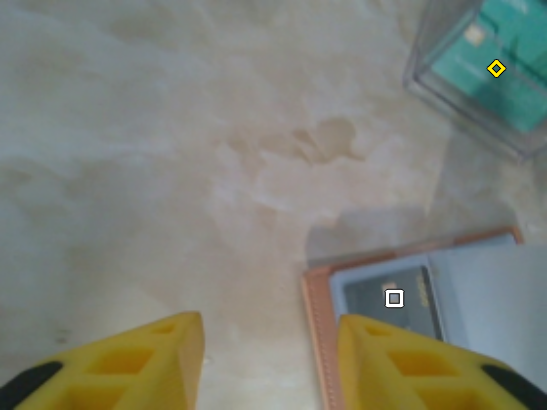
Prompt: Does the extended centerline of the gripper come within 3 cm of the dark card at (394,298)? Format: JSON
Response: {"value": false}

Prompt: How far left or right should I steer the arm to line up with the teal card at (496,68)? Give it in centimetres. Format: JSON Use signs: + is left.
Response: {"left_cm": -13.9}

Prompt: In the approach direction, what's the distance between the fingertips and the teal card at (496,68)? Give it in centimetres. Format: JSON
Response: {"value_cm": 15.4}

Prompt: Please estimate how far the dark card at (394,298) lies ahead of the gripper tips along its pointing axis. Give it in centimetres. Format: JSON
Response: {"value_cm": 6.5}

